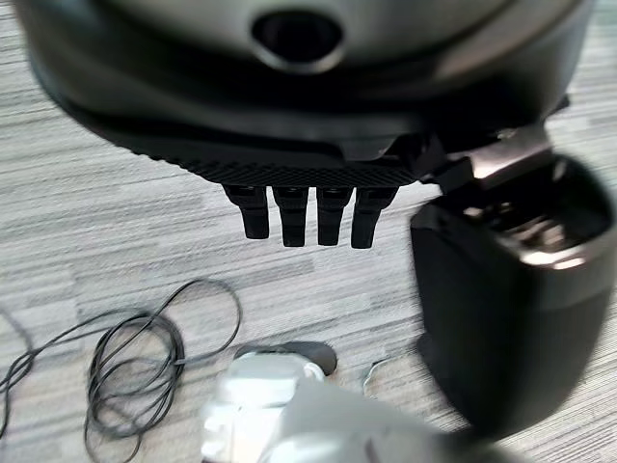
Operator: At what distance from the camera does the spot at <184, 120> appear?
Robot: Roughly 6.9 centimetres.
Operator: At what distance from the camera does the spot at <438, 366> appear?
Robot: Roughly 14.5 centimetres.
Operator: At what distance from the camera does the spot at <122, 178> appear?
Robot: Roughly 63.4 centimetres.
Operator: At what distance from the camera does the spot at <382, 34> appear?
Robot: Roughly 5.5 centimetres.
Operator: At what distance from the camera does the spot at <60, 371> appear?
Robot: Roughly 57.3 centimetres.
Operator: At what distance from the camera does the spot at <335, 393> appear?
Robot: Roughly 32.1 centimetres.
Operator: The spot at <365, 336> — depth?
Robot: Roughly 63.4 centimetres.
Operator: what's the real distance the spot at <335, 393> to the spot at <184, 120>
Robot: Roughly 32.1 centimetres.
